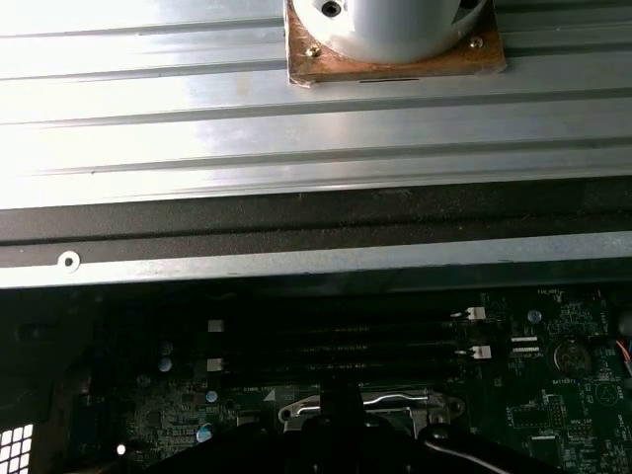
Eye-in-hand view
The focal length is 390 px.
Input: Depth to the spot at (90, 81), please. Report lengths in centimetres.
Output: It's roughly 30 cm from the lens.
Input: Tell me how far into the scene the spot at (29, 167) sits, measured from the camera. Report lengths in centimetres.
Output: Close to 28 cm.
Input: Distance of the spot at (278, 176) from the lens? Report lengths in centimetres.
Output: Close to 27 cm.
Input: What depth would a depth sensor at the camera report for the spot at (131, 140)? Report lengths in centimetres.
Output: 28 cm or so.
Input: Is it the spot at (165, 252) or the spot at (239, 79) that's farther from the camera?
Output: The spot at (239, 79) is deeper.
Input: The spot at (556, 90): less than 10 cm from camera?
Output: no
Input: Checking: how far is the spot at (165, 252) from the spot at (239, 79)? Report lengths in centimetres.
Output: approx 24 cm
